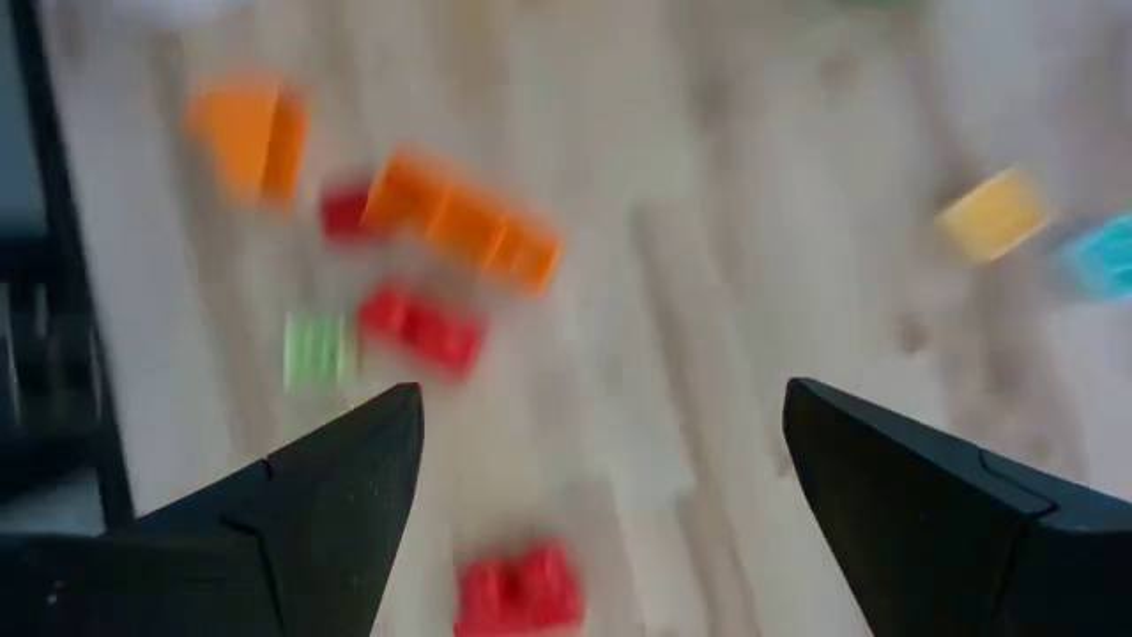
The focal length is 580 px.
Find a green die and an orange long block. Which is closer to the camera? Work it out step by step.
Green die: pixel (321, 353), depth: about 30.3 cm
Orange long block: pixel (427, 202), depth: about 27.5 cm
Comparison: 27.5 < 30.3
Closer: orange long block
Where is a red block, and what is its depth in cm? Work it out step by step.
Position in the image: (520, 595)
Opposite edges: (460, 599), (577, 583)
Apparent span = sqrt((577 - 460)^2 + (599 - 583)^2) = 118 px
Real span: about 5.9 cm
Distance = focal length * real span / apparent span = 580 * 5.9 / 118 = 29.0 cm
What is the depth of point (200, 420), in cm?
33.0
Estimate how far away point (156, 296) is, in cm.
33.7
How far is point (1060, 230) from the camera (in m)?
0.29
